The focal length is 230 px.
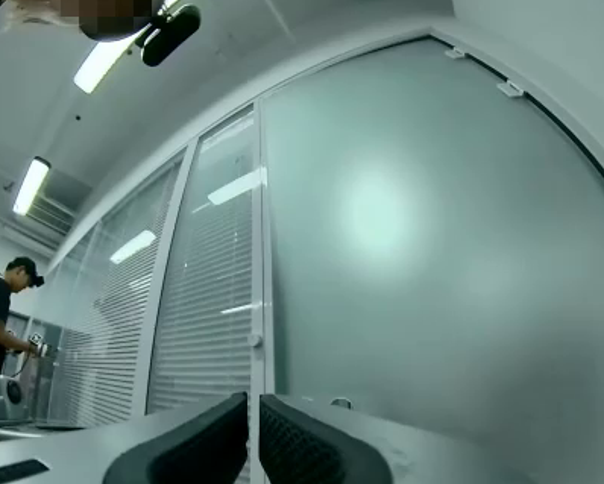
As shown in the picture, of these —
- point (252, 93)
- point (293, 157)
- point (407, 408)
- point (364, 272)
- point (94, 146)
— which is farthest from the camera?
point (94, 146)

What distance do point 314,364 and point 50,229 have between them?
166.64 inches

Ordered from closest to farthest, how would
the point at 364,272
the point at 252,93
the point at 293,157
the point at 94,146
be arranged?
the point at 364,272, the point at 293,157, the point at 252,93, the point at 94,146

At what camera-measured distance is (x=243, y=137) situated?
0.938 meters

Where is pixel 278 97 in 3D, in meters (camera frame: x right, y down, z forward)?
(-0.083, -0.665, 0.993)

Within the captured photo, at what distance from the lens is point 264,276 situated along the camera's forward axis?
0.526 m

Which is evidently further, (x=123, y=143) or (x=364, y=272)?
(x=123, y=143)

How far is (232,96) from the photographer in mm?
1272

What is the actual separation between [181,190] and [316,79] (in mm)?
777

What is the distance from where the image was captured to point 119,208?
1.386 m

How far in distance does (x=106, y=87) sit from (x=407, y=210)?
2.951 m

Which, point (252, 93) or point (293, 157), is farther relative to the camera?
point (252, 93)

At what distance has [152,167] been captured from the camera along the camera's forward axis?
131.1 cm

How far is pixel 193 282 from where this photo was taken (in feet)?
2.067

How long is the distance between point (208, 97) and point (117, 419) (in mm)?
2016

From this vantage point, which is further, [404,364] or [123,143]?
[123,143]

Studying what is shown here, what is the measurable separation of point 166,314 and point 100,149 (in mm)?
2973

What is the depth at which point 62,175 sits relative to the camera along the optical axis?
7.199 feet

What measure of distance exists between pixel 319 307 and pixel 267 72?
4.644 ft

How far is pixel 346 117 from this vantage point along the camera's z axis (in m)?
0.724

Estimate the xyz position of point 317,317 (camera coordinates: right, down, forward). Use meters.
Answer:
(0.035, 0.149, 0.445)

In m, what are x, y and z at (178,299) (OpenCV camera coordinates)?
(-0.379, 0.174, 0.622)

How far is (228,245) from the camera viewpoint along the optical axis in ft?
2.113
